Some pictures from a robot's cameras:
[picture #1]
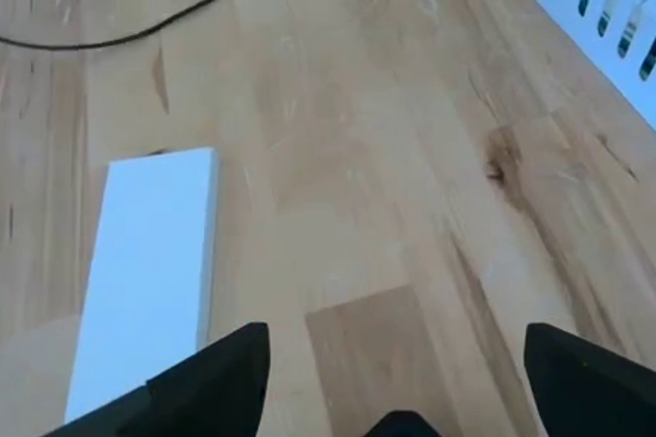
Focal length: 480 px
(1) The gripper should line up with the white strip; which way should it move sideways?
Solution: Left
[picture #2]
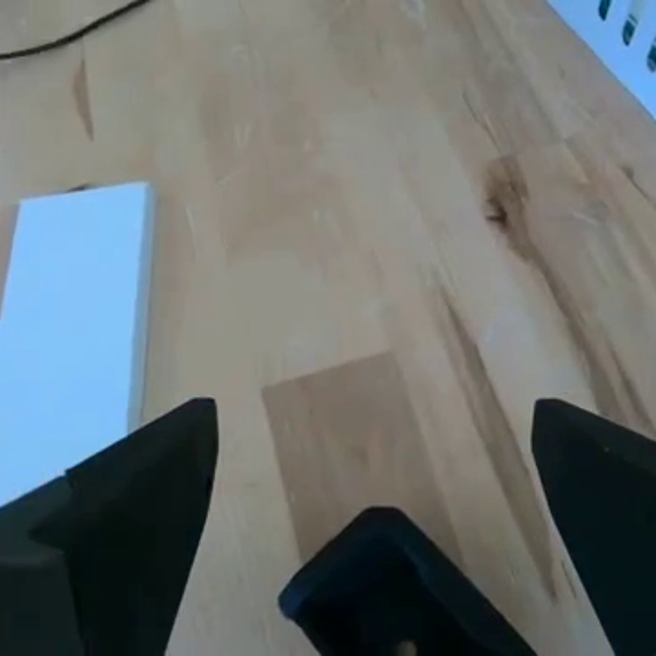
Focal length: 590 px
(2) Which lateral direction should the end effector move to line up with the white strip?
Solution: Left
